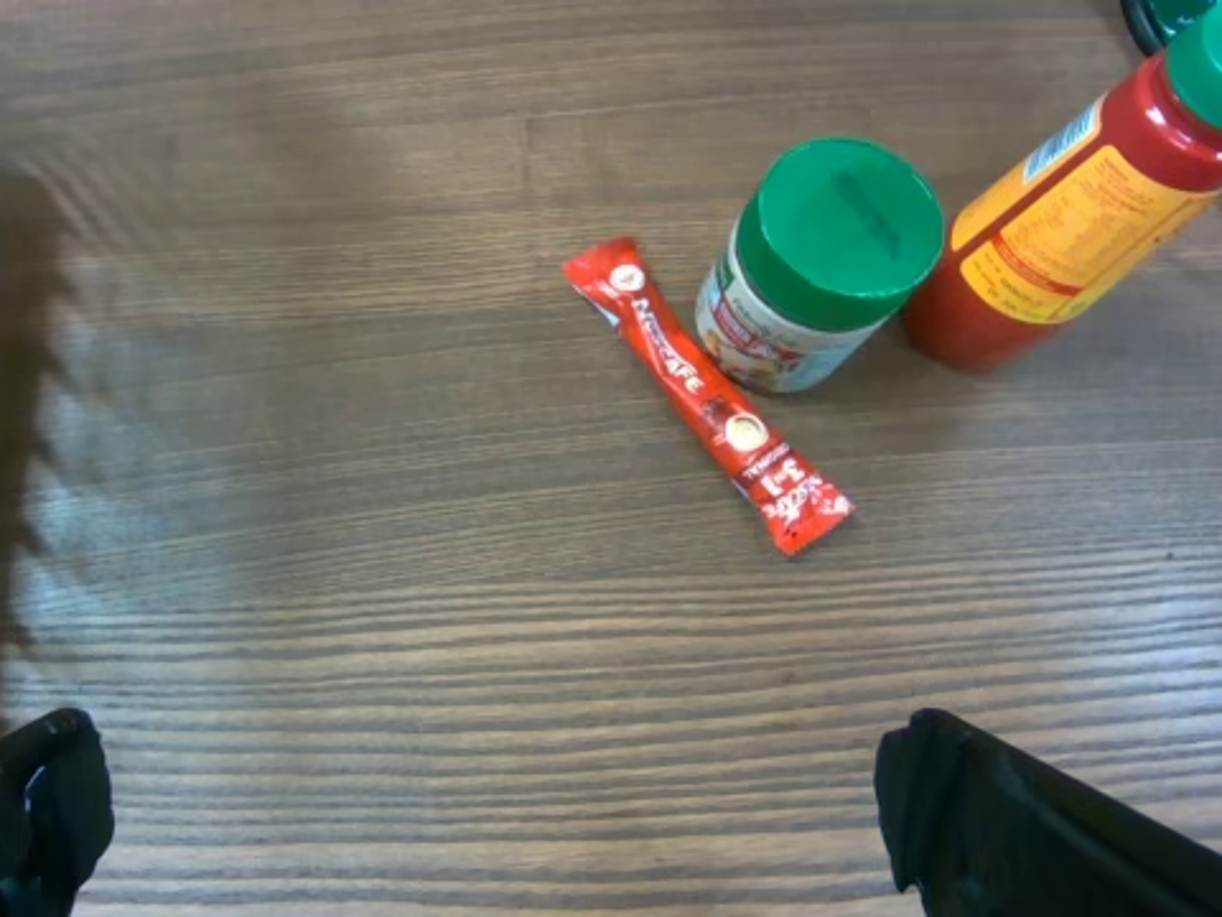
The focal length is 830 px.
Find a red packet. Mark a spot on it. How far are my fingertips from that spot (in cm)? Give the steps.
Where the fingertips would meet: pixel (497, 753), depth ≈ 9.5 cm
Red packet: pixel (800, 505), depth ≈ 32.4 cm
Ahead = object depth − fingertip depth = 32.4 − 9.5 = 22.9 cm
Right of the fingertips ≈ 11.7 cm
Down from the fingertips ≈ -1.6 cm
Straight-line distance = √(ahead² + right² + down²) = √(22.9² + 11.7² + (-1.6)²) = 25.8 cm
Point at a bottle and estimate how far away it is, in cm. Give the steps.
Pixel: (1055, 233)
Edge pixels: (1073, 120), (1168, 235)
Apparent size = √((1168 − 1073)² + (235 − 120)²) = 149 px
Physical size ≈ 4.8 cm
Depth = focal length × physical size ÷ apparent size = 830 × 4.8 ÷ 149 = 26.7 cm
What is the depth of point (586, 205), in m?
0.38
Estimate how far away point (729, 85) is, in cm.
40.4
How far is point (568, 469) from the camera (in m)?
0.34
